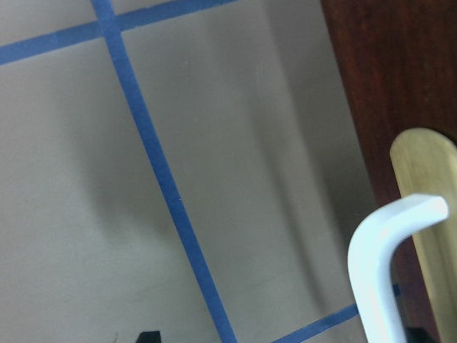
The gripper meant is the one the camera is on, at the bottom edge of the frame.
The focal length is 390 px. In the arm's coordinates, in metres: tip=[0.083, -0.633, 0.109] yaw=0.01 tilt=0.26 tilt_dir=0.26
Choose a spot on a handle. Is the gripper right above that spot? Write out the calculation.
Handle: pixel (405, 217)
Going straight down, the gripper lands at: (226, 273)
Gap right in the image ≈ 0.036 m
Gap up in the image ≈ 0.052 m
Image right, in the arm's axes = (cos(yaw), sin(yaw)) = (cos(0.01), sin(0.01)) = (1.000, 0.010)
Image up, in the arm's axes = (-sin(yaw), cos(yaw)) = (-0.010, 1.000)
Move = gap right × image right + gap up × image up = 0.036 × (1.000, 0.010) + 0.052 × (-0.010, 1.000) = (0.035, 0.052) m
Target = tip + move = (0.083, -0.633) + (0.035, 0.052) = (0.118, -0.581) m
Length of the move = √(0.035² + 0.052²) = 0.063 m
Lined up (within 0.02 m)? 0.063 ≥ 0.02, so no
